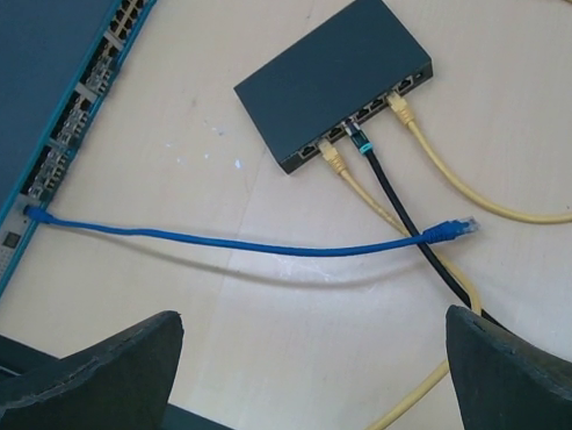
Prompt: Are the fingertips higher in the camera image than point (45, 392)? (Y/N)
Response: Y

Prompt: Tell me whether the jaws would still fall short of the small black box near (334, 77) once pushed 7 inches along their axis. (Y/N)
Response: Y

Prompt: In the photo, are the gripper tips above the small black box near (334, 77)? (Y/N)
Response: N

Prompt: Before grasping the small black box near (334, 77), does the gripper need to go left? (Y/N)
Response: N

